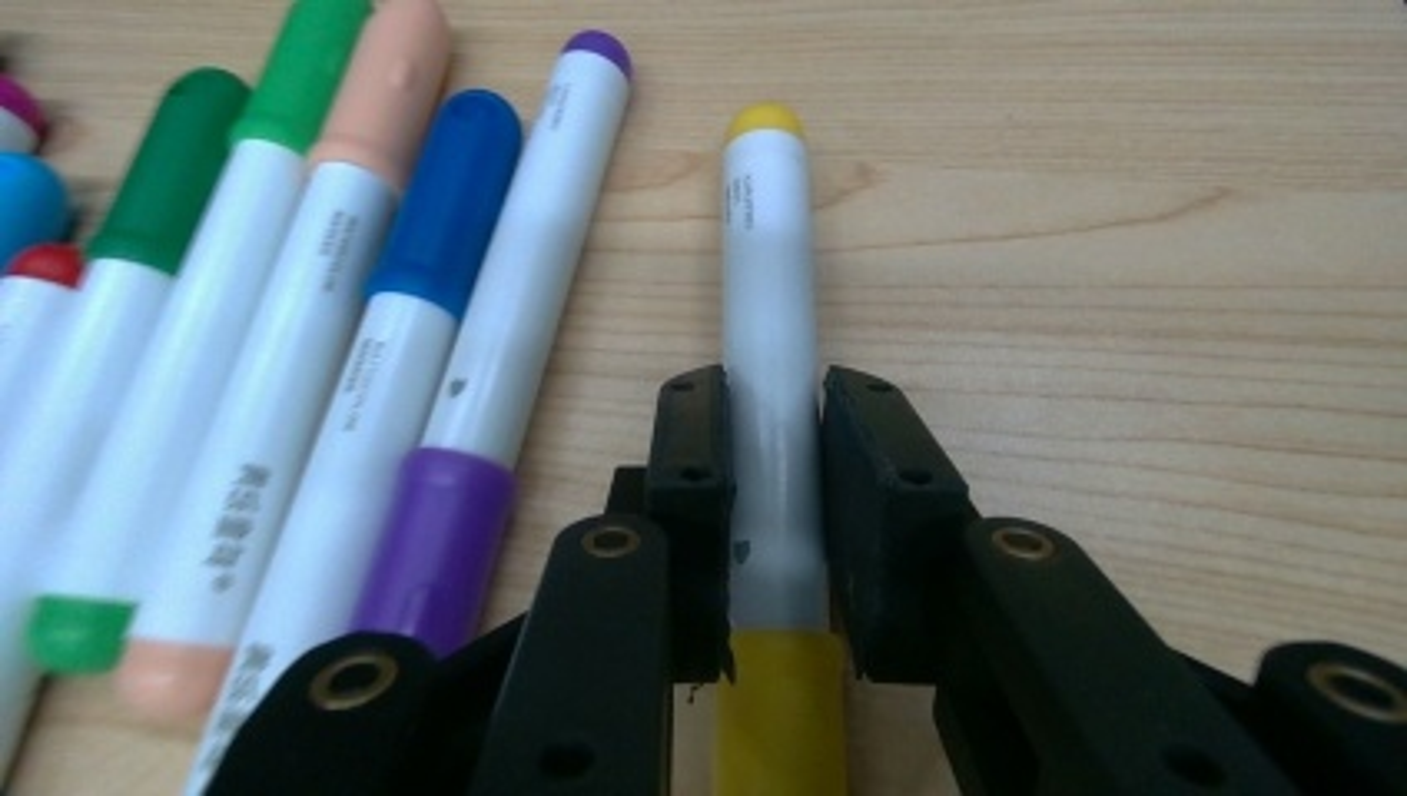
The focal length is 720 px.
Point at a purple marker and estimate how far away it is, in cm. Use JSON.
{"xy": [426, 585], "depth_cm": 9.6}
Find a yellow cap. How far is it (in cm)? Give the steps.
Pixel: (778, 751)
Edge pixels: (718, 713), (841, 713)
Span in pixels = 841 − 718 = 123 px
True span ≈ 1.4 cm
Depth = focal length × true span ÷ span in pixels = 720 × 1.4 ÷ 123 = 8.2 cm
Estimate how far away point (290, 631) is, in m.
0.095
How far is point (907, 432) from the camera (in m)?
0.081
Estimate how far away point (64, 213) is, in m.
0.137
